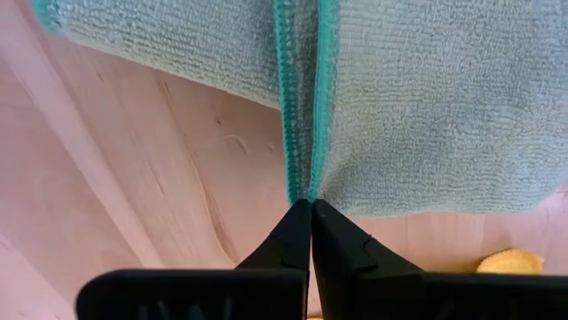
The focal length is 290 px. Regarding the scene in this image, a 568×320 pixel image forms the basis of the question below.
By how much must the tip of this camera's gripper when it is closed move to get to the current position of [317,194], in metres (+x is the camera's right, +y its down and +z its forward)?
(0.003, -0.006, 0.010)

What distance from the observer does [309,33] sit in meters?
0.10

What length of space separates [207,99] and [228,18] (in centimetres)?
3.0

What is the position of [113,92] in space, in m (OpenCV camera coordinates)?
(-0.064, -0.026, 0.105)

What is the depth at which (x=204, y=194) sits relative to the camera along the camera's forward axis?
13.1cm

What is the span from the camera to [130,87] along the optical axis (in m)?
0.10

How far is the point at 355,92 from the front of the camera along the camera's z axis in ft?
0.36

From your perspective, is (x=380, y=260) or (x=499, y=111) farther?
(x=499, y=111)

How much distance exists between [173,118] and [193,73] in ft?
0.07

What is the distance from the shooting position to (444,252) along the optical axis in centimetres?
16.8

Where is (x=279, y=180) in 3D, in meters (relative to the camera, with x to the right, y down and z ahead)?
(-0.003, 0.008, 0.134)

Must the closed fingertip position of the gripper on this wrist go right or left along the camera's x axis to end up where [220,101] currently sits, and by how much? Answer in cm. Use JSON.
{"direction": "left", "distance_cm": 3.6}

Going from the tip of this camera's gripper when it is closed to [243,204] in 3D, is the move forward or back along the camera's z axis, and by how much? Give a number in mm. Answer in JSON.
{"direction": "forward", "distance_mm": 27}

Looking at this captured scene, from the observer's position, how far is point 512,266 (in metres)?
0.17

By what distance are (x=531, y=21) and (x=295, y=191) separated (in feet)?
0.35

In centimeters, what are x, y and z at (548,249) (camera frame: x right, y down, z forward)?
(16.5, 5.4, 18.0)

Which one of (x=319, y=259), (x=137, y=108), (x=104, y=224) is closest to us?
(x=319, y=259)

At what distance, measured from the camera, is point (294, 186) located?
0.388 feet

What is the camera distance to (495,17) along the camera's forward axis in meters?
0.10

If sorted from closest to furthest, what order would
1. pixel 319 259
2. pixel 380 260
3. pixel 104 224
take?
pixel 380 260, pixel 319 259, pixel 104 224

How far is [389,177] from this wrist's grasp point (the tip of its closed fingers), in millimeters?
39

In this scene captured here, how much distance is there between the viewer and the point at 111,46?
3.75 inches

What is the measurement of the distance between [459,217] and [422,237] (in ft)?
0.07

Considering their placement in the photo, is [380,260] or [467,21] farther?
[467,21]

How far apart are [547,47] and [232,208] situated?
0.14 meters

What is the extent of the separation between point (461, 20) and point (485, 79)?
2.6 centimetres

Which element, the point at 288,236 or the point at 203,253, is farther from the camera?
the point at 203,253
